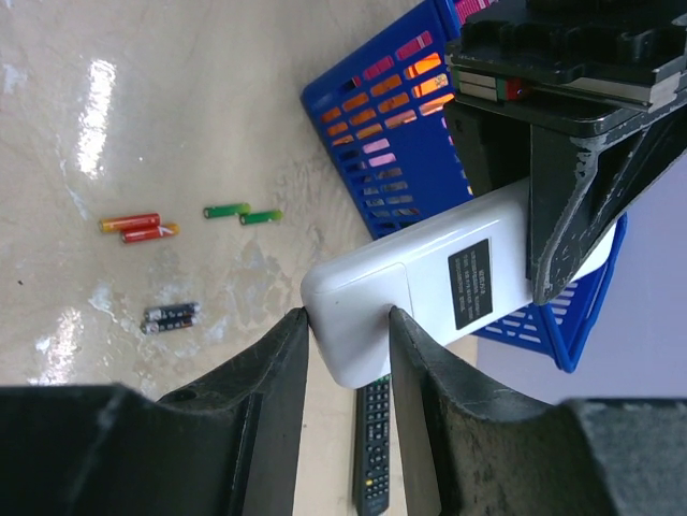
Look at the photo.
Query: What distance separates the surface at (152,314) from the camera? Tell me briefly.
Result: It's 13.3 inches away.
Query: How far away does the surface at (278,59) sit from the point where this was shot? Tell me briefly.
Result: 17.0 inches, roughly.
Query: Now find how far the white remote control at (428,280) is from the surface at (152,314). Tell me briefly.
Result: It's about 10.6 inches.
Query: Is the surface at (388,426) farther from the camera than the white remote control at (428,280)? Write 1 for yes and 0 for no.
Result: 1
